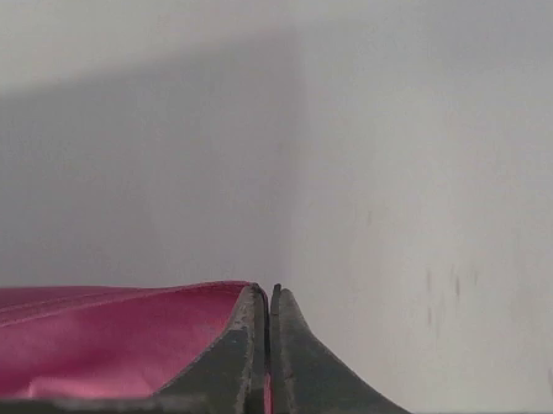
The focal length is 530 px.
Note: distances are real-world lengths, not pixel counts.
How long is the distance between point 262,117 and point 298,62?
0.033 metres

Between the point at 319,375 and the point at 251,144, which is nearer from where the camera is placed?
the point at 319,375

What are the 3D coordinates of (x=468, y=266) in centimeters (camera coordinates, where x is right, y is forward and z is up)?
(9.3, 25.8, -2.9)

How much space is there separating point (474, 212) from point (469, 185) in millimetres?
13

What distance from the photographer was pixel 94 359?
245 millimetres

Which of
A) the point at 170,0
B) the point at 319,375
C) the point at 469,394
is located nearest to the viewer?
the point at 319,375

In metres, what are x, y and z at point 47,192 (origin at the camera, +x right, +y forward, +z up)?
(-0.117, 0.272, 0.007)

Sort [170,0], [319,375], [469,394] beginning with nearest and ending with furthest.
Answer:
[319,375] < [469,394] < [170,0]

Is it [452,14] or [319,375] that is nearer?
[319,375]

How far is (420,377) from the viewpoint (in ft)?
0.835

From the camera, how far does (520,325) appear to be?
0.254 meters

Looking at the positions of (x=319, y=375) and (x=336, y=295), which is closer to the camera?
(x=319, y=375)

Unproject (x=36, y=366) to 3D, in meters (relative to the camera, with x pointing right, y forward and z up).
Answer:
(-0.113, 0.246, -0.076)

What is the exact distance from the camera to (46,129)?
275 millimetres

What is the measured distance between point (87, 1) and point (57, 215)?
0.364 feet

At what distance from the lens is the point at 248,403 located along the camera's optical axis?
73 millimetres

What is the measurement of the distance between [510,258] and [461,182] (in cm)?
4.4

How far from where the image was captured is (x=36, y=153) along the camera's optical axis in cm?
27.4

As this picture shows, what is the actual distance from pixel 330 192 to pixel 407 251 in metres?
0.048

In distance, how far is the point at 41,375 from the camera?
24.5 centimetres

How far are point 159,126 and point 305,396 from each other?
0.711 feet

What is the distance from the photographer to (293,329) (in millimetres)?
109

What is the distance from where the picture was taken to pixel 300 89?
269mm
